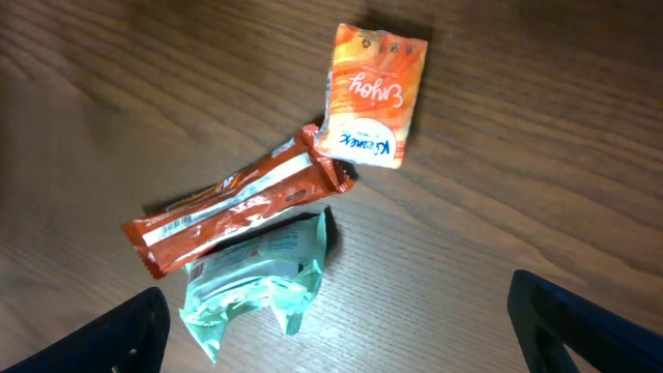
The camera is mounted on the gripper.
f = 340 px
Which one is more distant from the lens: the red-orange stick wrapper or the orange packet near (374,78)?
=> red-orange stick wrapper
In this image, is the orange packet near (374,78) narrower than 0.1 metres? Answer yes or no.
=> Yes
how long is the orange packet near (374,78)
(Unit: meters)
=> 0.075
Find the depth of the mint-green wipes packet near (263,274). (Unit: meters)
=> 0.205
